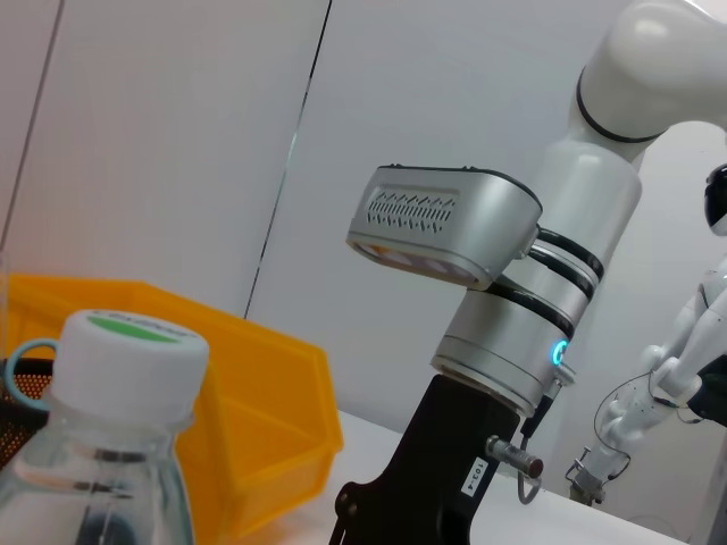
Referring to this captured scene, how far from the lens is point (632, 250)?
2.283 meters

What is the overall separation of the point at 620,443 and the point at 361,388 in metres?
1.304

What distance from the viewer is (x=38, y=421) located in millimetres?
297

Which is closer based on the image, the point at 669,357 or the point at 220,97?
the point at 220,97

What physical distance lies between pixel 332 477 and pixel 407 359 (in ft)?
0.797

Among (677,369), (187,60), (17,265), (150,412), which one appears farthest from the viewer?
(677,369)

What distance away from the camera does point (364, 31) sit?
2.657ft

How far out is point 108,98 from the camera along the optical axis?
1.665 feet

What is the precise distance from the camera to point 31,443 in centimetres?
15.0

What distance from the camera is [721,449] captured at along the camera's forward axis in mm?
2159

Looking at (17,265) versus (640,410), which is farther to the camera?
(640,410)

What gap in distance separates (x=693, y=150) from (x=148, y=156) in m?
2.106

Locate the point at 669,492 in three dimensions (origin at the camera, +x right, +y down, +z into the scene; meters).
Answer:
(1.006, 0.697, 2.243)

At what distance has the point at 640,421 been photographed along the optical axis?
6.023 ft

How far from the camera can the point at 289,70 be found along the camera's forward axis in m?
0.773

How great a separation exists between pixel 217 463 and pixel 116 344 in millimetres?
247

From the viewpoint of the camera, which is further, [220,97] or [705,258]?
[705,258]

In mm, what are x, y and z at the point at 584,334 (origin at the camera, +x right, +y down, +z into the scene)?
(257, 66, 782)

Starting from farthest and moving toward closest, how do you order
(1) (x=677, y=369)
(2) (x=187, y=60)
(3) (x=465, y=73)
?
(1) (x=677, y=369)
(3) (x=465, y=73)
(2) (x=187, y=60)

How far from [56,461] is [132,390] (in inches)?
0.88

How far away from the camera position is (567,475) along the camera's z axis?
205.1 cm

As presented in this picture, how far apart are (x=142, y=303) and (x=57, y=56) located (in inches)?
6.80

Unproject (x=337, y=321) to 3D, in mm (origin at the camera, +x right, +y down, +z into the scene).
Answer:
(-22, 56, 834)
